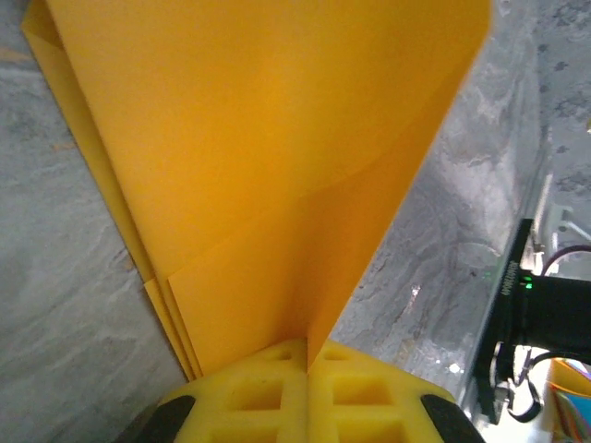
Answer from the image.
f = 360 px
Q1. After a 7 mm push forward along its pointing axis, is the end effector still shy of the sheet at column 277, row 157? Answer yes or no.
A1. yes

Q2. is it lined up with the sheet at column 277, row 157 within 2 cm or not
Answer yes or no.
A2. no

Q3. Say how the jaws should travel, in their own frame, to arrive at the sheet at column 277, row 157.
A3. left 7 mm / up 48 mm / forward 18 mm

